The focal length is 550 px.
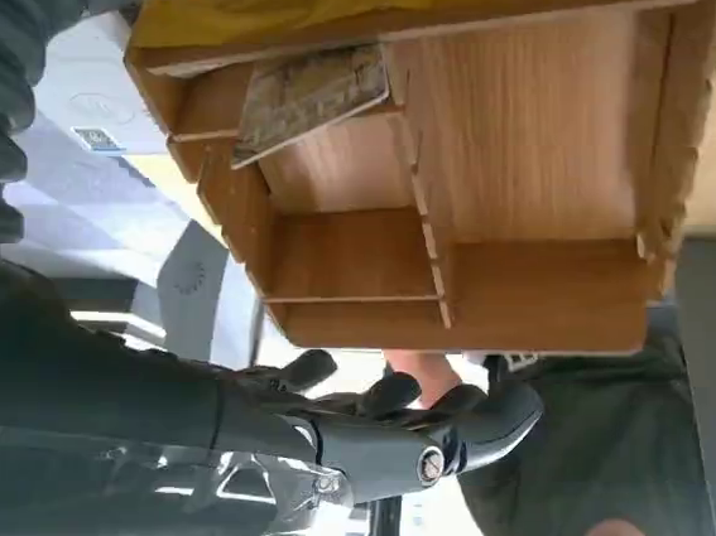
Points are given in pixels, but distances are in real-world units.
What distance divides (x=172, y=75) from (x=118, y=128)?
4.40 inches

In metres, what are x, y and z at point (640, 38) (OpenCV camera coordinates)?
(0.111, -0.090, 0.205)

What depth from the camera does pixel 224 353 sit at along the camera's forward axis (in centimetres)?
144.1

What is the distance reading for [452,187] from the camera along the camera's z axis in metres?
0.287

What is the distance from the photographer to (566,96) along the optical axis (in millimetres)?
233

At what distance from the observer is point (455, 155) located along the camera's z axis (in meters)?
0.273

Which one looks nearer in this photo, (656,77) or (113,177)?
(656,77)

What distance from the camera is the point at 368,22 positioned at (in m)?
0.185

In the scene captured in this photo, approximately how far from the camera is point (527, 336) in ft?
0.891

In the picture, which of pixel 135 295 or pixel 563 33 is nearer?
pixel 563 33

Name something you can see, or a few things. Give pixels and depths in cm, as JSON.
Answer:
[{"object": "patterned card", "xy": [312, 88], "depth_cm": 19.4}, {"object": "tray", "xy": [539, 121], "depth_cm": 24.6}]

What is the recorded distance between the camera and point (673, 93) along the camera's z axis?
200 millimetres

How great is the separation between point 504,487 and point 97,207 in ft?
7.046

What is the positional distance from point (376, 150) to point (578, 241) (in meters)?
0.119

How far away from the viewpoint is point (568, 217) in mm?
280

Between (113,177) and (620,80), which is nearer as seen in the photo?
(620,80)

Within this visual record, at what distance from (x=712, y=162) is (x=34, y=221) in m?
2.906

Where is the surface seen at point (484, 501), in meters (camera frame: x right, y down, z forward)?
(0.211, 0.388, 0.897)
